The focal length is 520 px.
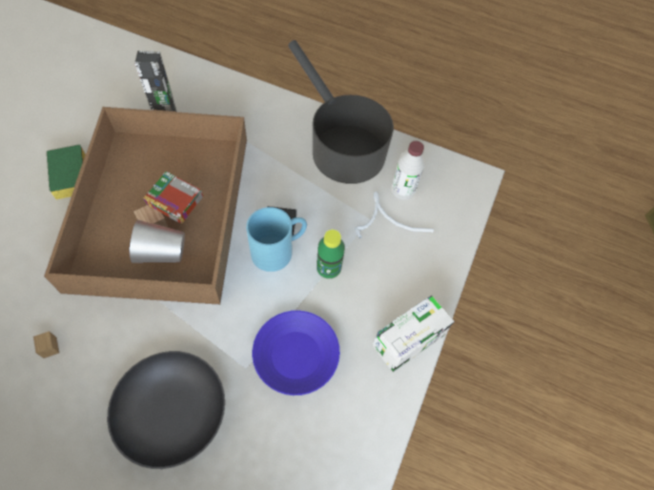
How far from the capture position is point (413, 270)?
1.036 m

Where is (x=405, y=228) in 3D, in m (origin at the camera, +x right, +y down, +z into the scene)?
(0.162, -0.034, 1.077)

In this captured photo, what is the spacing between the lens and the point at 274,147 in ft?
3.837

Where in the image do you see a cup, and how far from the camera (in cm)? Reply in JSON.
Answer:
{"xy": [155, 243], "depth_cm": 93.9}

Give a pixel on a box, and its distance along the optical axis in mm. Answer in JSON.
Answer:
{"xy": [154, 80], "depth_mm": 1080}

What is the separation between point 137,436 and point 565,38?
2.583 m

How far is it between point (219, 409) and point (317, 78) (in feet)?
2.322

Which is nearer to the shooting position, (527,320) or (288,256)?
(288,256)

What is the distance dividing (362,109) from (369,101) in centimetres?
3.0

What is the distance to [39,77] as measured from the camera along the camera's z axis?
1.237m

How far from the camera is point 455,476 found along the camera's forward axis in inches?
60.88

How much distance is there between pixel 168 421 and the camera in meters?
0.868

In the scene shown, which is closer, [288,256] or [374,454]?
[374,454]

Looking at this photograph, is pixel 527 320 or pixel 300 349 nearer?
pixel 300 349

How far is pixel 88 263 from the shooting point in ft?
3.289

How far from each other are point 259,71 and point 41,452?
6.114ft

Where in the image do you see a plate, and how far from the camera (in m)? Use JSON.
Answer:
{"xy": [296, 353], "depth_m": 0.936}

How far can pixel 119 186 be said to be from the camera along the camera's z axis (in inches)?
43.03

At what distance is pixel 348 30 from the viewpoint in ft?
8.147

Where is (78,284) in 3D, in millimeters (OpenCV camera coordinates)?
(-445, 71, 930)
